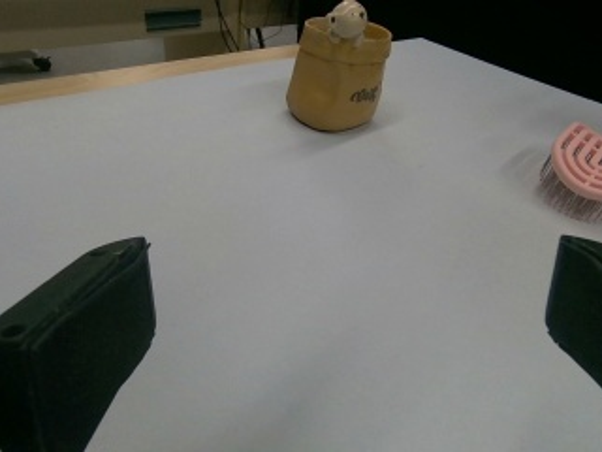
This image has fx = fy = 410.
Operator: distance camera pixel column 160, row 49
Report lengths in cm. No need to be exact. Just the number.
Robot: 205
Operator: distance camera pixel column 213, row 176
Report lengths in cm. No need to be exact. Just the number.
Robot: 28
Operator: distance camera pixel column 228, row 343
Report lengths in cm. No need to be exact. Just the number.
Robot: 18
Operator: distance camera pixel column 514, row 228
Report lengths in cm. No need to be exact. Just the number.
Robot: 28
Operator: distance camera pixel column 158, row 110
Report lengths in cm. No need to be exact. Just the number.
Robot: 35
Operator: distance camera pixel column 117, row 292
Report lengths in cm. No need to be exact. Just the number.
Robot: 7
